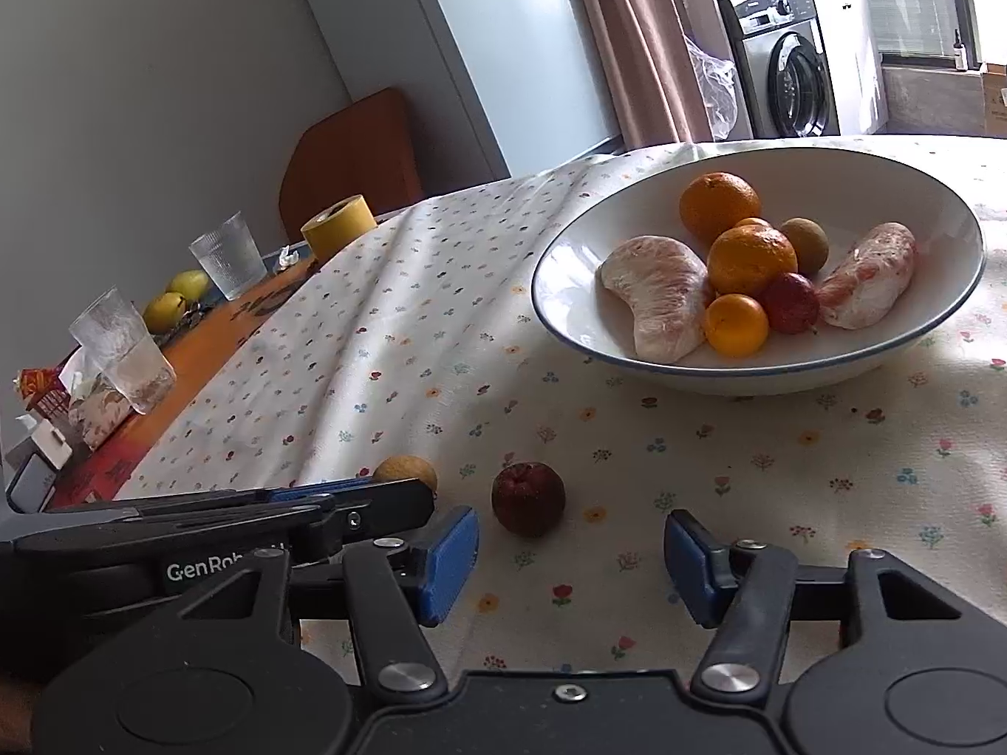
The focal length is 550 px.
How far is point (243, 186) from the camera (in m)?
1.115
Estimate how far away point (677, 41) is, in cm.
107.6
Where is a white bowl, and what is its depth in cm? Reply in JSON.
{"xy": [843, 190], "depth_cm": 25.6}
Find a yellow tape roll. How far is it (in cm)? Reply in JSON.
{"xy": [351, 217], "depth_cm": 53.7}
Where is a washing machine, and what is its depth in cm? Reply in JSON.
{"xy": [773, 30], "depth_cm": 136.8}
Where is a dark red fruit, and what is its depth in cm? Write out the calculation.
Pixel: (527, 490)
Edges: (491, 500), (565, 500)
Apparent span = 565 - 491 = 74 px
True span ≈ 2.5 cm
Depth = focal length · true span / apparent span = 550 · 2.5 / 74 = 18.6 cm
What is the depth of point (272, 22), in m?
1.002
